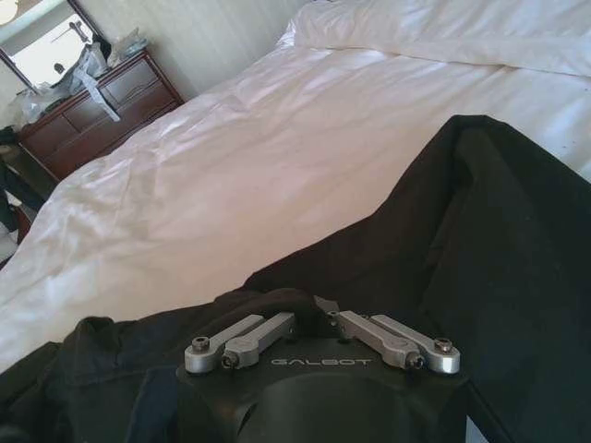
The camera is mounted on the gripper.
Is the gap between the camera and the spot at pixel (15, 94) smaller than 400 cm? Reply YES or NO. YES.
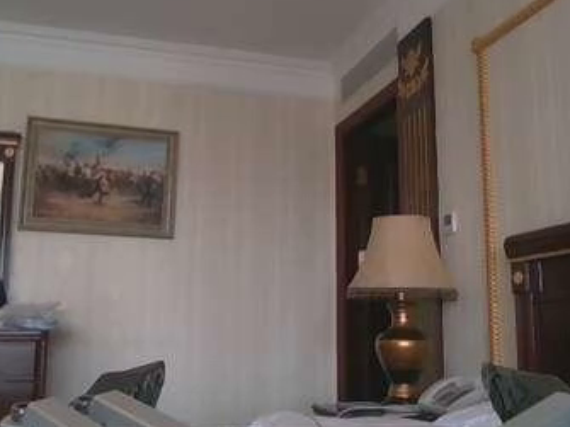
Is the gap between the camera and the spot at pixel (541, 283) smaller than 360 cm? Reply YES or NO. YES.
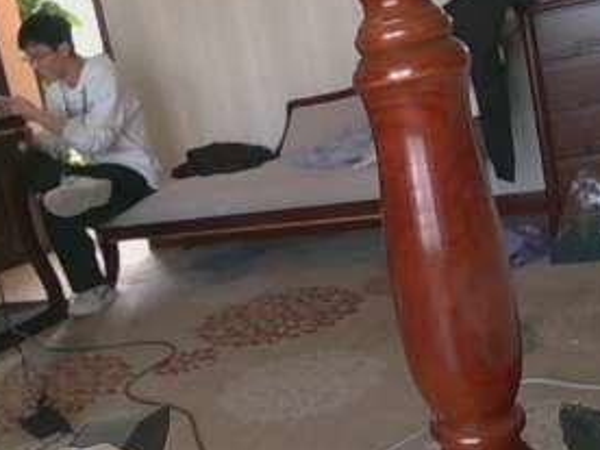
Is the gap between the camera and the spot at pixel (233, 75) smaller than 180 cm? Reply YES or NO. NO.
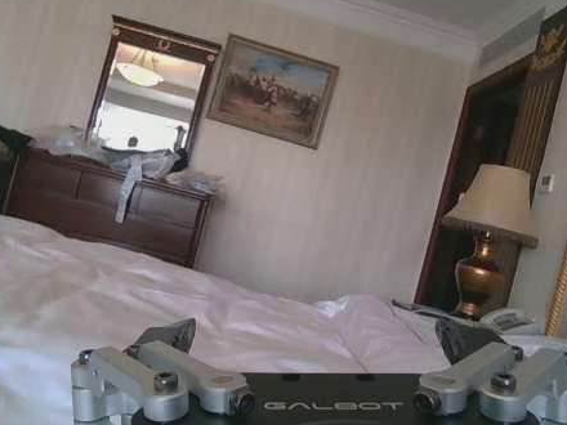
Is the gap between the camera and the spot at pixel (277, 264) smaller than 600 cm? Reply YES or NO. YES.
